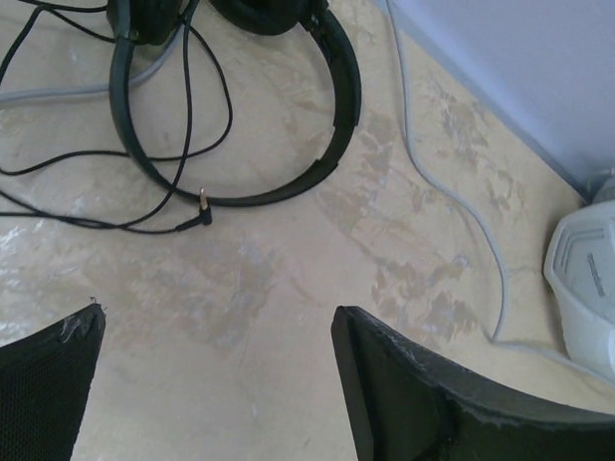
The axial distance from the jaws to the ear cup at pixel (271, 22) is 20.6 cm.
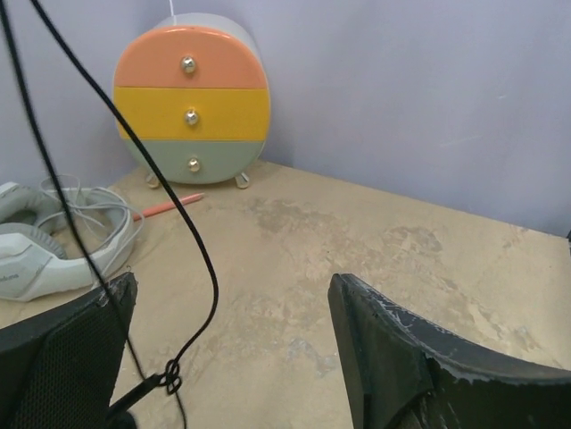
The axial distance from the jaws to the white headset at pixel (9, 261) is 16.5 cm.
